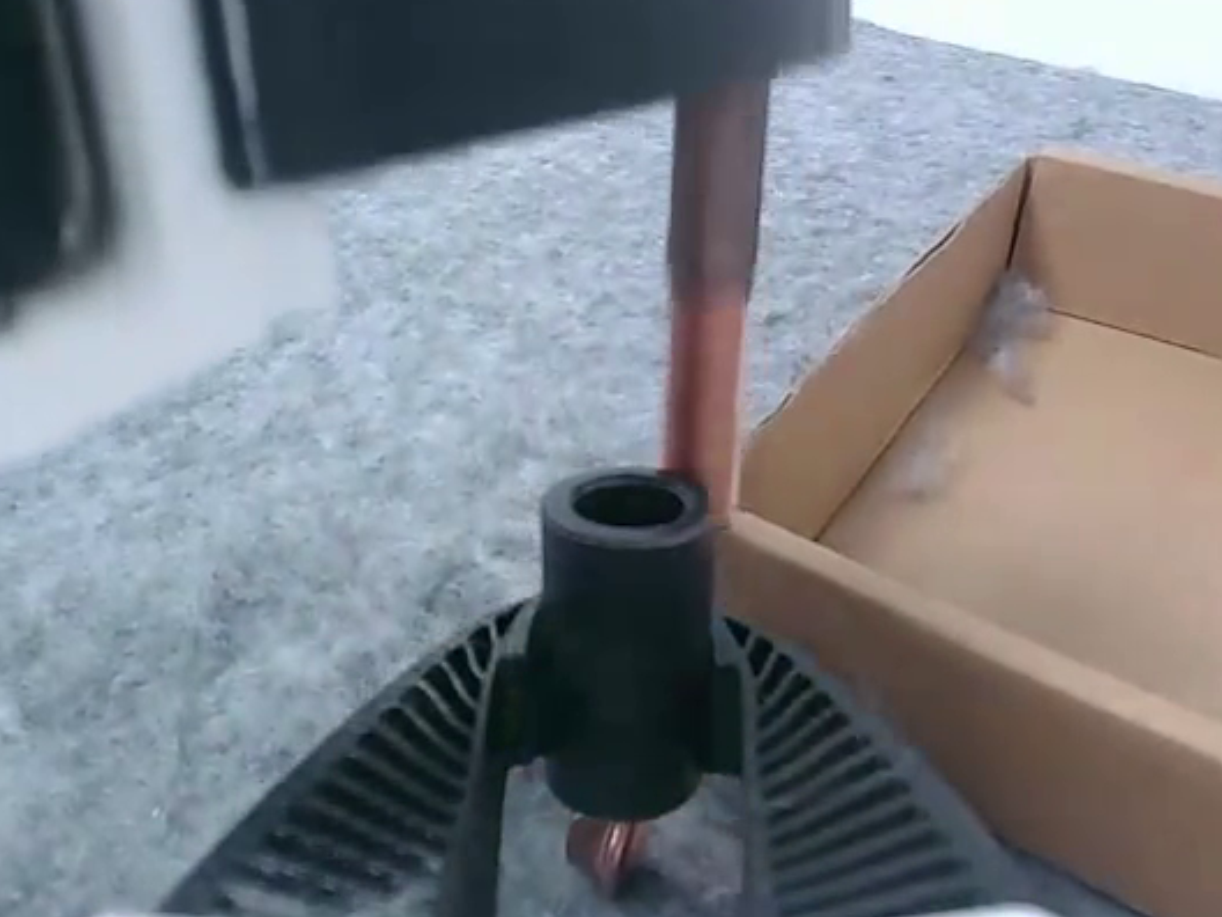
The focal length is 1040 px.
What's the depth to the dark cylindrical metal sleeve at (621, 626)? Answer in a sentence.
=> In this image, the depth of the dark cylindrical metal sleeve at (621, 626) is roughly 105 millimetres.
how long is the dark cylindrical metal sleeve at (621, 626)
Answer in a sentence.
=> Tip to tip, the dark cylindrical metal sleeve at (621, 626) measures about 38 millimetres.
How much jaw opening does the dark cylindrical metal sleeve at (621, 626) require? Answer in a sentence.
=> The dark cylindrical metal sleeve at (621, 626) measures 19 millimetres across.
